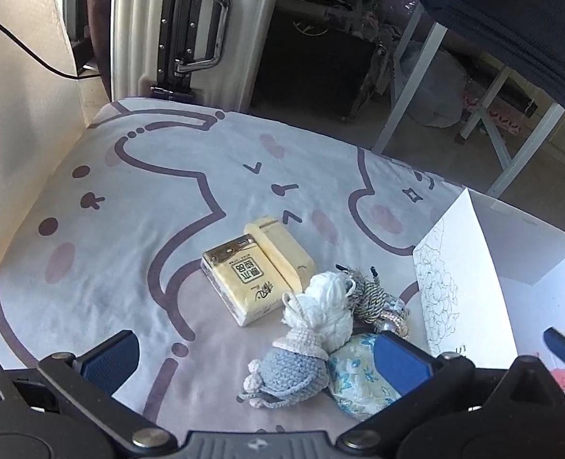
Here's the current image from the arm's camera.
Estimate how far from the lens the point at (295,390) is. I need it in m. From the viewpoint of this photo, the point at (295,390) is 0.242 metres away.
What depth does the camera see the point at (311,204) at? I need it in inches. The range from the camera to the point at (311,204) is 17.1 inches.
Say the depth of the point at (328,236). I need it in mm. Relative to the camera, the point at (328,236) sits at a depth of 409 millimetres.
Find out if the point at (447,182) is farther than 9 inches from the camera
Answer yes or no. Yes.
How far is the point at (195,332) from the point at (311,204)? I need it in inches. The Euclidean distance from the point at (195,332) to the point at (311,204) measures 8.5 inches.
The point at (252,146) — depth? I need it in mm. The camera is separated from the point at (252,146) by 470 millimetres.
